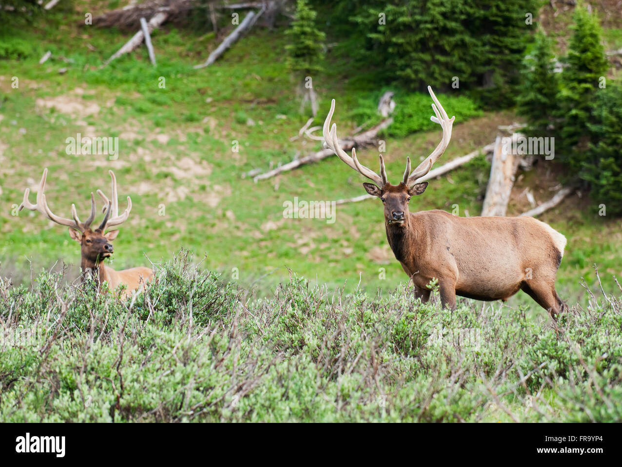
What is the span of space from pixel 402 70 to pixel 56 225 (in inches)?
496

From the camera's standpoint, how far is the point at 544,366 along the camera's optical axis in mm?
4563

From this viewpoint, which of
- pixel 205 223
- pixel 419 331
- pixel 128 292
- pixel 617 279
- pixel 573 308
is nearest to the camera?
pixel 419 331

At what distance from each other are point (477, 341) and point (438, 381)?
1.39 m

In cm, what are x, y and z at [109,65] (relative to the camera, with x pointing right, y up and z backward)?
(-820, 682, -2549)

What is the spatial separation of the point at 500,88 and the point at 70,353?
2049 cm

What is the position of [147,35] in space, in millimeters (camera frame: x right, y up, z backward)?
(-7165, 8688, -27496)

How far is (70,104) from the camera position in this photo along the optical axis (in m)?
22.3

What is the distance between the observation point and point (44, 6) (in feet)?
94.3

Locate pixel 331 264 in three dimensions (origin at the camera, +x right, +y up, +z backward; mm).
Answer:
(544, -849, -17017)

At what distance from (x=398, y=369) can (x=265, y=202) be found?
15154mm

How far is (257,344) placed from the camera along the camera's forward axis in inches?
194

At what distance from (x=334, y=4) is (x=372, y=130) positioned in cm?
986

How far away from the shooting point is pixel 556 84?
17.6 meters

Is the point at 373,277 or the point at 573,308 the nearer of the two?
the point at 573,308

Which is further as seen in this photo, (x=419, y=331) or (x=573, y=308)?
(x=573, y=308)

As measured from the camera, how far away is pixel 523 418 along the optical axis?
3.65 meters

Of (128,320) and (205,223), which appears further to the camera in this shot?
(205,223)

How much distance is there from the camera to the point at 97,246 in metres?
8.42

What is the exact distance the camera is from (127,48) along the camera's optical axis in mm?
26807

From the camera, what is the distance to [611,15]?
2485 centimetres

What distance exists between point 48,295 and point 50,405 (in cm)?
238

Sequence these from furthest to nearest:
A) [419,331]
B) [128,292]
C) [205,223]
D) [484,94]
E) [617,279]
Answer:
[484,94] → [205,223] → [617,279] → [128,292] → [419,331]
